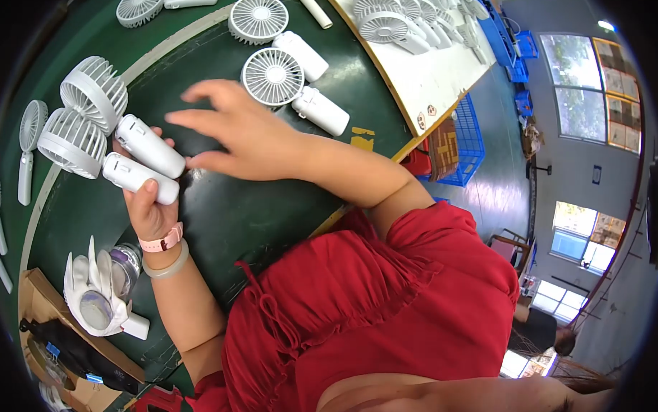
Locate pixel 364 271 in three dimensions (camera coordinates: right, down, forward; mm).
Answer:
(35, 63, 208)

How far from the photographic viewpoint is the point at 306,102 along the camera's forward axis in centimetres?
29.5

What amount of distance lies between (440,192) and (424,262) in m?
1.50

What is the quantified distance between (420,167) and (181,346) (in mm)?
972

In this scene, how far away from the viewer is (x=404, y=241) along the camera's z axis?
0.23m

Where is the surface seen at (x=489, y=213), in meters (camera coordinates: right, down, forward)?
(1.874, 0.066, 2.098)

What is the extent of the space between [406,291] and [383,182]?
0.538ft

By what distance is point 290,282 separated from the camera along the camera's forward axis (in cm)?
21.7

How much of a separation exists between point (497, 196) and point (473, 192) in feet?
2.30

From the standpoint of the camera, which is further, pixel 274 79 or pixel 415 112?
pixel 415 112

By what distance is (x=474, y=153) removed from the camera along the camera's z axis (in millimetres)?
1288

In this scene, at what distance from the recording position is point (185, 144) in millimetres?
256

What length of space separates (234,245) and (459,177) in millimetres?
1259

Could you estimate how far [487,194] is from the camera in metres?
2.03

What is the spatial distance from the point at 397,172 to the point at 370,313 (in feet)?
0.70

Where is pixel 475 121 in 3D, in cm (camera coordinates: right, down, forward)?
(95.2, -55.6, 112.8)

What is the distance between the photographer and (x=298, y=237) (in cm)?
36.7

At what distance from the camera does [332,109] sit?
1.044 ft

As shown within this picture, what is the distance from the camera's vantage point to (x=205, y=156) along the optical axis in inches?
7.41
